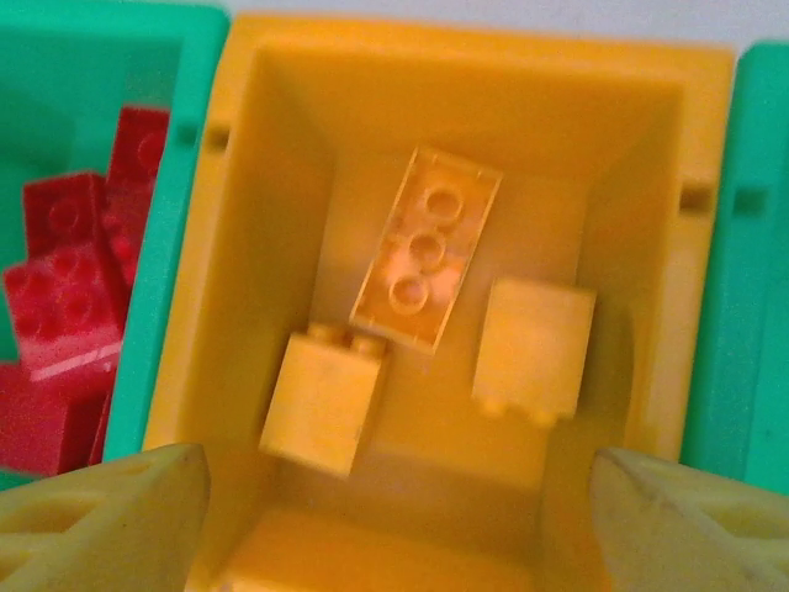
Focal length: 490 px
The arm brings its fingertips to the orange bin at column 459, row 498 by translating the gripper 2.3 centimetres right, 7.6 centimetres down and 5.9 centimetres forward.
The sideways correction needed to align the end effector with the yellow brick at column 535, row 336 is 4.2 centimetres right.
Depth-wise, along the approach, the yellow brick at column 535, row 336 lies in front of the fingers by 5.8 centimetres.
